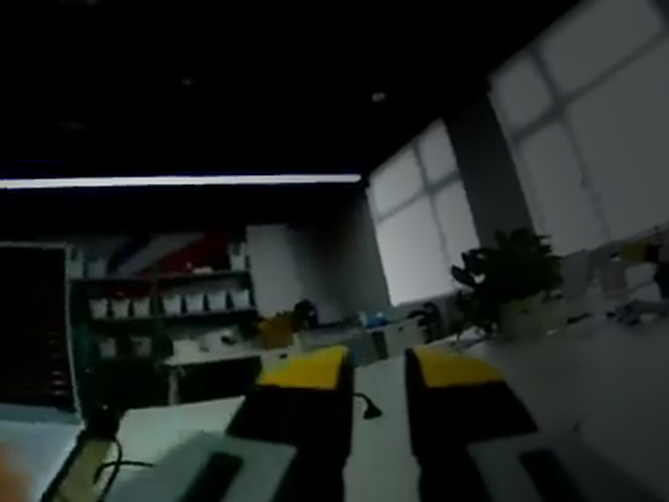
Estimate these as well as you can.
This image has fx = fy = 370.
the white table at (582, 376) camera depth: 0.5 m
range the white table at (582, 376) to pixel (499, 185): 2.8 m
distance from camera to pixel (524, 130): 2.7 m
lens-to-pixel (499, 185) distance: 3.0 m
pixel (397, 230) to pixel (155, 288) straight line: 3.4 m
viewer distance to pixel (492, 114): 3.0 m
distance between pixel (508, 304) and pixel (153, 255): 4.9 m
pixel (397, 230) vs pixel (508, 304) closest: Pixel (508, 304)
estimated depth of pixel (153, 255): 4.8 m
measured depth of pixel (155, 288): 4.7 m
